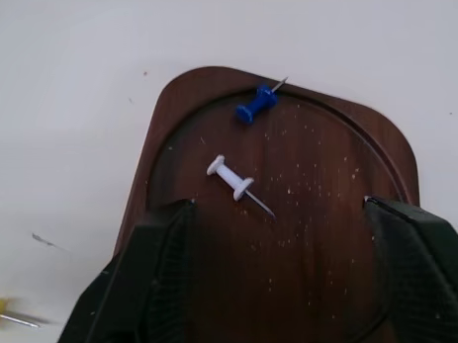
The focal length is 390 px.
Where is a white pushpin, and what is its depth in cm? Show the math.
Location: (235, 181)
Opposite edges: (212, 162), (275, 217)
Size in the image = √((275 − 212)² + (217 − 162)²) = 84 px
Real size ≈ 2.6 cm
Distance = focal length × real size / size in the image = 390 × 2.6 / 84 = 12.1 cm
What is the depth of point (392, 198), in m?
0.136
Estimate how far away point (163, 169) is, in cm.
11.7
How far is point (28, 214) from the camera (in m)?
0.108
